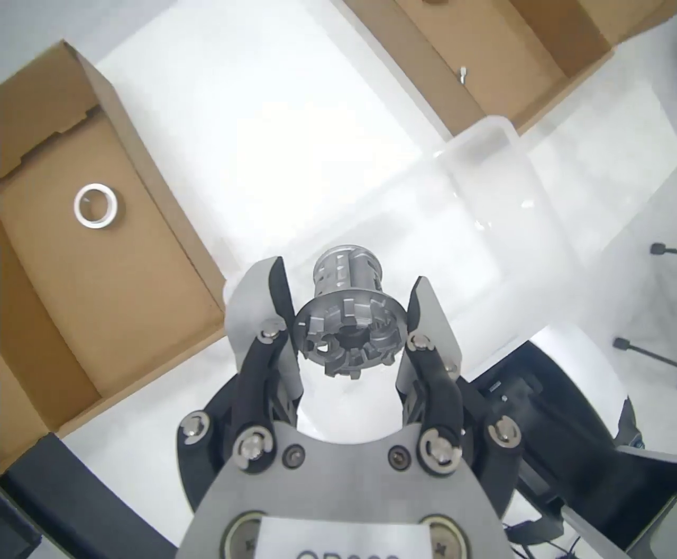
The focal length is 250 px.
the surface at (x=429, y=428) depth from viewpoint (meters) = 0.06
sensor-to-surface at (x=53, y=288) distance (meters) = 0.27
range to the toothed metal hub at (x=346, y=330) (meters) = 0.12
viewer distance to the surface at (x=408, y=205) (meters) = 0.30
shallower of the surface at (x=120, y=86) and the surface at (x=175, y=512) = surface at (x=120, y=86)
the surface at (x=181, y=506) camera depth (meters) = 0.31
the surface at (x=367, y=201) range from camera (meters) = 0.30
